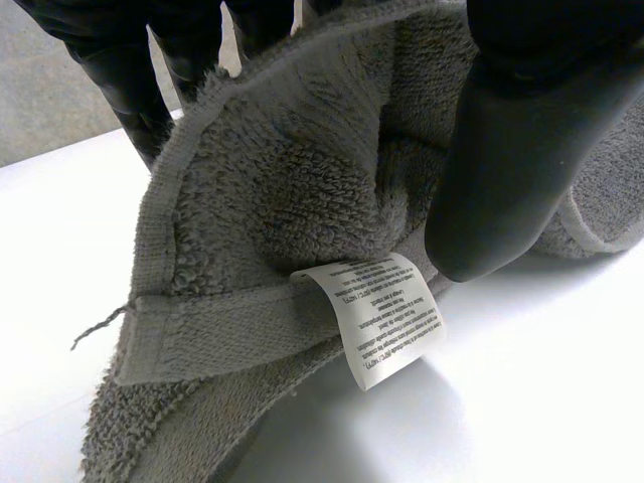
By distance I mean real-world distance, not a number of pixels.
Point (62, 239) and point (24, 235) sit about 2.2 inches from each other.
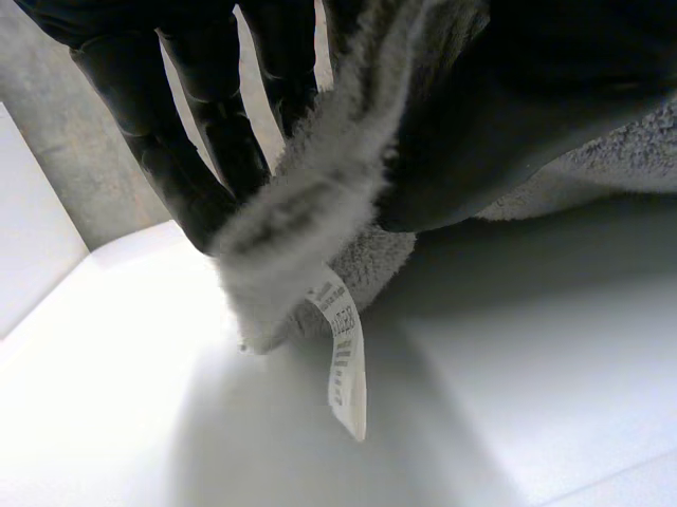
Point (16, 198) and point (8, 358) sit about 8.3 inches from each other.
